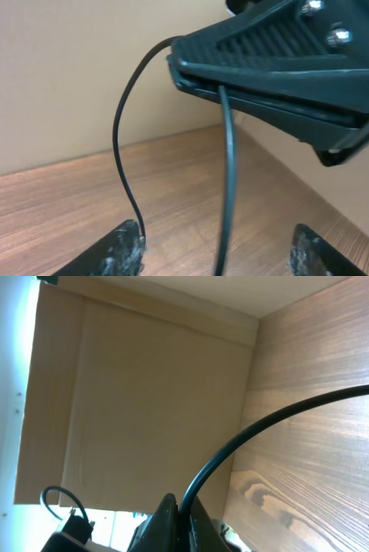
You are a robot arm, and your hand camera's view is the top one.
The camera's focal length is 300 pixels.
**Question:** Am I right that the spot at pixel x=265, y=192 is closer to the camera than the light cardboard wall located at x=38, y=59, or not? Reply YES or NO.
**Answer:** NO

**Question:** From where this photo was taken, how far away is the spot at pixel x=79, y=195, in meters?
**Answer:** 0.65 meters

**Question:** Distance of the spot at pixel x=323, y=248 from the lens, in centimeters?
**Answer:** 7 centimeters

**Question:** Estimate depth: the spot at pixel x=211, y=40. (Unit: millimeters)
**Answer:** 111 millimeters

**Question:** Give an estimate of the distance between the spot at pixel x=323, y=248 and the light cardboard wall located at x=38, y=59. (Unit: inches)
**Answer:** 22 inches

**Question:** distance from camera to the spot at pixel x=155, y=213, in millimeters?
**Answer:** 671 millimeters

